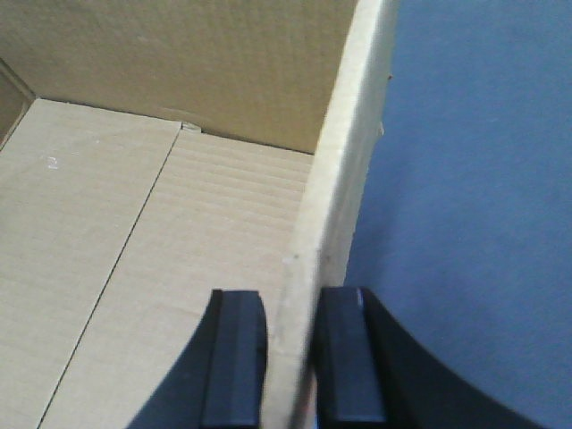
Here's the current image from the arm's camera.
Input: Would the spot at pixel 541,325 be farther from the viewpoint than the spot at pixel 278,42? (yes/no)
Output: Yes.
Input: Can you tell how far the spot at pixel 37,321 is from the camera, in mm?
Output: 299 mm.
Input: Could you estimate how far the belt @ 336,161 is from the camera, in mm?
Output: 96 mm.
